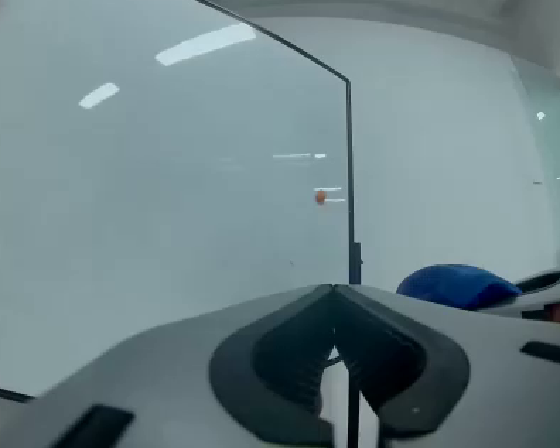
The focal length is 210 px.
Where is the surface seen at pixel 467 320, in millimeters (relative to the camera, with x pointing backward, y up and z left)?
(-56, -39, -63)

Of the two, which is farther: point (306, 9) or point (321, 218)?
point (306, 9)

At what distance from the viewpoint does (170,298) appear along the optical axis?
36.5cm

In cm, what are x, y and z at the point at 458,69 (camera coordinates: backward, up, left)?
(-76.0, 91.4, -104.6)

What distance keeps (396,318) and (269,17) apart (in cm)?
186.8

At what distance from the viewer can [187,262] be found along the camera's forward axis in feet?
1.251

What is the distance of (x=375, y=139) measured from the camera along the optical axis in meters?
0.798

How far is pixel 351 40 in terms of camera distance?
2.963 ft

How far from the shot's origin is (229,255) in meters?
0.418

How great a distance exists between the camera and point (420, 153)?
0.763 meters

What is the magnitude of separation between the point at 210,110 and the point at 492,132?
1.344 meters

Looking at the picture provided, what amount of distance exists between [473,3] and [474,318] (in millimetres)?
2494

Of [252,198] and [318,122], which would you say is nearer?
[252,198]

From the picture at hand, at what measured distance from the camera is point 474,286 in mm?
125

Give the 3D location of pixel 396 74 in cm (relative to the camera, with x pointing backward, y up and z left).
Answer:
(-82.0, 78.5, -58.4)

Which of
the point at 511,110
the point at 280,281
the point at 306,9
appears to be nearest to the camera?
the point at 280,281

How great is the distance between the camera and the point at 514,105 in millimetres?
676

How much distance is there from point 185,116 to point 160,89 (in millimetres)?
74

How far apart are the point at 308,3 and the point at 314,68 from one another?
4.183ft

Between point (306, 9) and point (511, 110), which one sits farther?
point (306, 9)

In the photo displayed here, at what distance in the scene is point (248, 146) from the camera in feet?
1.441

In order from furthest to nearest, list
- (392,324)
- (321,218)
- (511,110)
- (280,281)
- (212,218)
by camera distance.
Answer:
(511,110) → (321,218) → (280,281) → (212,218) → (392,324)

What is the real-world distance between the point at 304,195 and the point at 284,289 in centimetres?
21.7
